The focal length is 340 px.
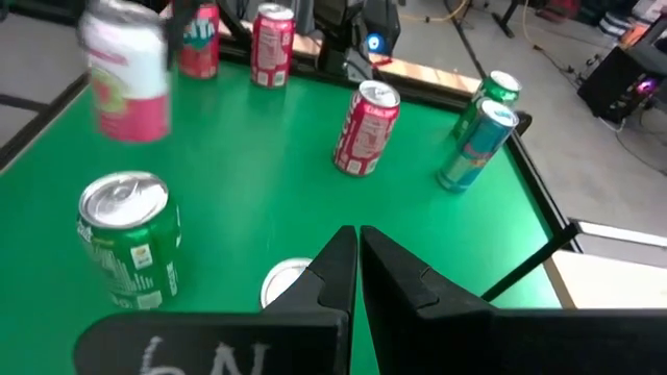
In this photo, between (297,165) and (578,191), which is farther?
(578,191)

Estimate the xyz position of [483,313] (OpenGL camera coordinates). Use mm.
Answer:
(18, -15, -40)

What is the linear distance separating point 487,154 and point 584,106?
329.5cm

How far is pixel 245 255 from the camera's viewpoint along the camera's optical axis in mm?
369

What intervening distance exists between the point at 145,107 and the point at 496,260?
449 millimetres

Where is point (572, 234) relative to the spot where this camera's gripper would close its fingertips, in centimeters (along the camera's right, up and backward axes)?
(17.1, -1.9, -14.3)

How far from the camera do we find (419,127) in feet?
2.044

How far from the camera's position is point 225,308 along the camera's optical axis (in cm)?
32.6

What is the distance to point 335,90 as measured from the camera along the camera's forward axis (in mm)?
643

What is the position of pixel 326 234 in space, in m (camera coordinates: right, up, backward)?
(-0.006, -0.060, -0.413)

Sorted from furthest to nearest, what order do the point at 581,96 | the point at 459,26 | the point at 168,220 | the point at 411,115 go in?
the point at 459,26
the point at 581,96
the point at 411,115
the point at 168,220

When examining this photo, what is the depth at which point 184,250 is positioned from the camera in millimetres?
356

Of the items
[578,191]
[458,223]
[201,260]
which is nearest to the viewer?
[201,260]

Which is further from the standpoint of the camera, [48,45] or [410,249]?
[48,45]

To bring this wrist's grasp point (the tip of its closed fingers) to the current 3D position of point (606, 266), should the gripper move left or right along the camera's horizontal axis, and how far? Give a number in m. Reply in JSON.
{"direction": "right", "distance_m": 0.214}

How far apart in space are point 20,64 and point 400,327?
2365 millimetres

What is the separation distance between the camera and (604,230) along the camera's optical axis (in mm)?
252

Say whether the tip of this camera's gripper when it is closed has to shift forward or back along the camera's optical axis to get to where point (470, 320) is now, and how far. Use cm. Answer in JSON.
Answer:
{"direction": "back", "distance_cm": 6.7}

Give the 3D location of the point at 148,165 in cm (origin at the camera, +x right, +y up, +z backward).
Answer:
(-22.7, 2.5, -41.9)

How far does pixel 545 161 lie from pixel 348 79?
208.2 centimetres

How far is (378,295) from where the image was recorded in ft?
0.268

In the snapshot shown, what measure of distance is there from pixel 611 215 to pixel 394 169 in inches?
84.20

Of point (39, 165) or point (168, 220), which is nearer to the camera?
point (168, 220)

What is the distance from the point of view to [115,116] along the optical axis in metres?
0.308

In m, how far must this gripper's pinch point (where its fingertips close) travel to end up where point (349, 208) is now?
0.342

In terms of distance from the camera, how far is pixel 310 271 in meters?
0.073

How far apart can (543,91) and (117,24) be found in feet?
11.493
